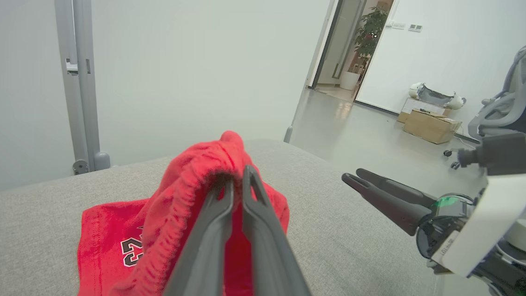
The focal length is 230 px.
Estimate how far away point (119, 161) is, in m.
0.718
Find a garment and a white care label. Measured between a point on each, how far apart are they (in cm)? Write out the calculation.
Garment: at (135, 232), depth: about 25.4 cm
White care label: at (436, 257), depth: about 19.1 cm
Offset in the image plane: about 28.7 cm
Depth offset = 25.4 - 19.1 = 6.3 cm
Total distance = sqrt(offset in the image plane^2 + depth offset^2) = sqrt(28.7^2 + 6.3^2) = 29.4 cm
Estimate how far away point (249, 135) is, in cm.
107.1
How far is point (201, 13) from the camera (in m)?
0.672
